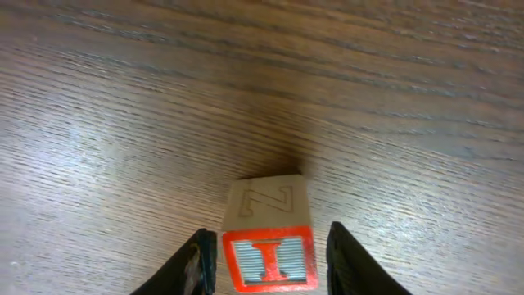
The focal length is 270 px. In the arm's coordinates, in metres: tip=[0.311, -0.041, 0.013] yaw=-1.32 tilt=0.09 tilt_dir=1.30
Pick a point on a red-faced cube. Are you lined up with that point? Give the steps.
Red-faced cube: pixel (268, 233)
Where the gripper would land: (259, 242)
Gap right in the image: about 0.004 m
Gap up in the image: about 0.011 m
Image right, in the arm's axes = (cos(yaw), sin(yaw)) = (cos(-1.32), sin(-1.32)) = (0.248, -0.969)
Image up, in the arm's axes = (-sin(yaw), cos(yaw)) = (0.969, 0.248)
Move = gap right * image right + gap up * image up = 0.004 * (0.248, -0.969) + 0.011 * (0.969, 0.248) = (0.012, -0.001) m
New position = tip + move = (0.311, -0.041) + (0.012, -0.001) = (0.323, -0.042) m
Length of the move = sqrt(0.012^2 + (-0.001)^2) = 0.012 m
Lined up (within 0.02 m)? 0.012 < 0.02, so yes
